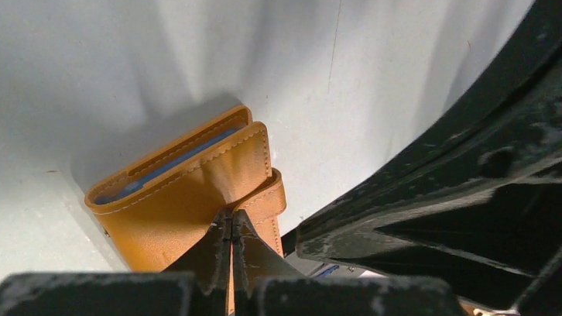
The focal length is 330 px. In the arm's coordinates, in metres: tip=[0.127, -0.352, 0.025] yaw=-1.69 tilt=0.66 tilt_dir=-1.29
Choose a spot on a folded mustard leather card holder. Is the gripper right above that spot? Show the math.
Folded mustard leather card holder: at (162, 223)
Going straight down, the gripper lands at: (210, 197)
Offset right in the image ≈ -0.031 m
Offset up in the image ≈ 0.012 m (measured parallel to the ground, though from here the point appears below the landing spot)
Image right, in the arm's axes = (cos(yaw), sin(yaw)) = (cos(-1.69), sin(-1.69)) = (-0.119, -0.993)
Image up, in the arm's axes = (-sin(yaw), cos(yaw)) = (0.993, -0.119)
Move = offset right · image right + offset up · image up = -0.031 · (-0.119, -0.993) + 0.012 · (0.993, -0.119) = (0.016, 0.029) m
Target = tip + move = (0.127, -0.352) + (0.016, 0.029) = (0.143, -0.323) m
Length of the move = √(0.016² + 0.029²) = 0.033 m
Lined up (within 0.02 m)? 0.033 ≥ 0.02, so no
